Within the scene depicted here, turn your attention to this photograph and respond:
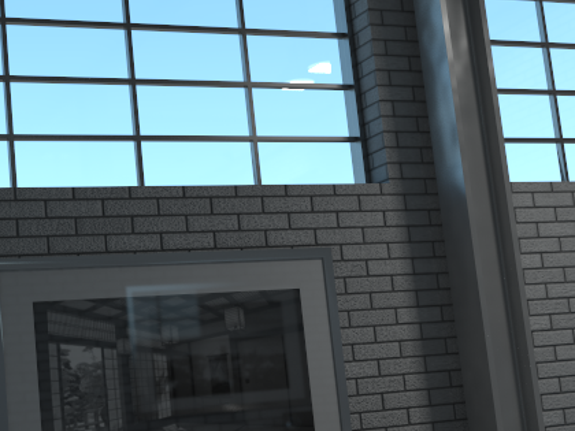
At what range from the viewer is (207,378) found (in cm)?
484

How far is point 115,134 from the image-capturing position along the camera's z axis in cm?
510

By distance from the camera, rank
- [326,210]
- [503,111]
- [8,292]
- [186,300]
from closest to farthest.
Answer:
[8,292] < [186,300] < [326,210] < [503,111]

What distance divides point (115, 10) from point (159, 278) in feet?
4.00

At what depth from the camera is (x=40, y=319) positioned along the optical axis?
4578mm

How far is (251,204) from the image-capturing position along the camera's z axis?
5099 mm

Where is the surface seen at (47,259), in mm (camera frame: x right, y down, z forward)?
(-927, 169, 4635)

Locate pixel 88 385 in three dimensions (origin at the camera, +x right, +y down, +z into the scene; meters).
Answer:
(-0.76, 0.65, 4.62)

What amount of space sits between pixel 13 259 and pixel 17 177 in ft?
1.43

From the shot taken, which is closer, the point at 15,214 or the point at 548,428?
the point at 15,214

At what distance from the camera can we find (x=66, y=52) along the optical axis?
5.06 metres

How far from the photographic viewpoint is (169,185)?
16.9 feet

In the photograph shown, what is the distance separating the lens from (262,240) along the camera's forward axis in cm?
509

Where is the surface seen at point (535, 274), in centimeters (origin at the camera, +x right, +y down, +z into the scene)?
(114, 27, 570)

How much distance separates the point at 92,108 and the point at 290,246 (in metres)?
1.02

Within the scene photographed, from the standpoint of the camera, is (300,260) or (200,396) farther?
(300,260)

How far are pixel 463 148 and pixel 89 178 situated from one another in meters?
1.60

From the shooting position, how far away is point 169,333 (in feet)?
15.8

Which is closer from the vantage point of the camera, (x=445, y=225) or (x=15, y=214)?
(x=15, y=214)

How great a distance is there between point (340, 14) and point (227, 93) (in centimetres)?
74

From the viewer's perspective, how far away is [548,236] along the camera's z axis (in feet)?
18.9

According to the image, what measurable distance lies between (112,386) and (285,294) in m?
0.85

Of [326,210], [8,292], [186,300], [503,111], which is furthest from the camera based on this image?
[503,111]
